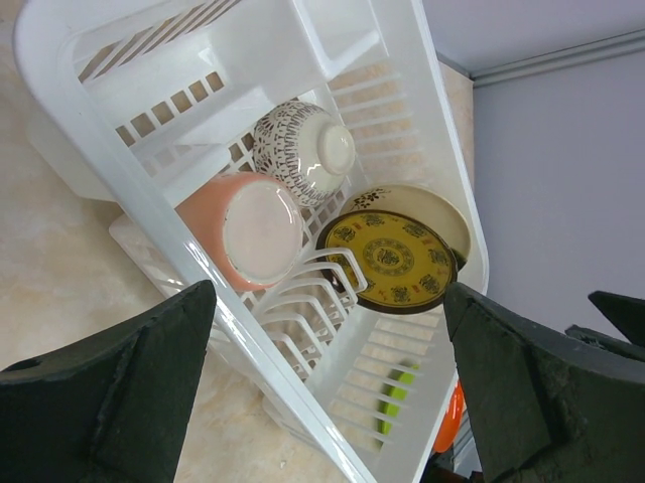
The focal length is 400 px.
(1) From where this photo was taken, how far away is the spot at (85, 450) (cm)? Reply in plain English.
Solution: From the viewpoint of this photo, the spot at (85, 450) is 7.3 cm away.
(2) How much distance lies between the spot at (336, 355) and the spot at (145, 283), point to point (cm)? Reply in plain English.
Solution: The segment joining the spot at (336, 355) and the spot at (145, 283) has a length of 25.1 cm.
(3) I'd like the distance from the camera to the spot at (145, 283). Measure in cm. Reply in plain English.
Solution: In camera coordinates, the spot at (145, 283) has a depth of 31.0 cm.
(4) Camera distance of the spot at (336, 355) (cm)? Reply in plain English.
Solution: The spot at (336, 355) is at a depth of 47.8 cm.
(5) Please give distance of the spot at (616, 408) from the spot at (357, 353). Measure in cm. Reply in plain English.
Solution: Measured in 3D, the distance from the spot at (616, 408) to the spot at (357, 353) is 43.5 cm.
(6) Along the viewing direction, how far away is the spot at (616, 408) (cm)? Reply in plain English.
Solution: Measured from the camera, the spot at (616, 408) is 6.0 cm away.
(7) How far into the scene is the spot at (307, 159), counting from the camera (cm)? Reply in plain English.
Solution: In this image, the depth of the spot at (307, 159) is roughly 36.5 cm.
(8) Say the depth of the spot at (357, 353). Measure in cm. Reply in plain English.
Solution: The spot at (357, 353) lies at roughly 48.1 cm from the camera.
